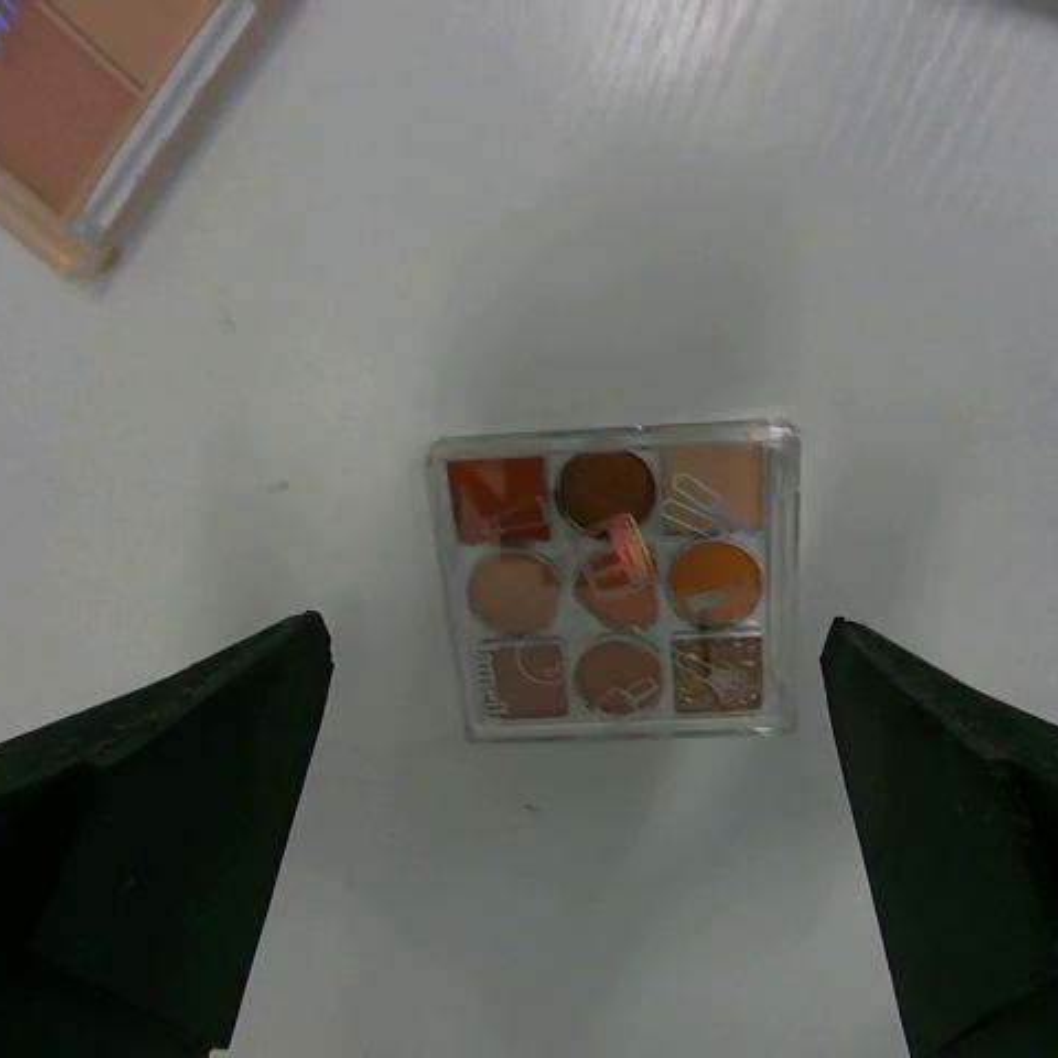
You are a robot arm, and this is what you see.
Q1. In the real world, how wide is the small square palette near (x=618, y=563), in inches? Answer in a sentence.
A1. I'd say 3 inches.

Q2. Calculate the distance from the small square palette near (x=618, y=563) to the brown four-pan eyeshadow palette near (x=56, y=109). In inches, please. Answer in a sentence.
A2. I get 5 inches.

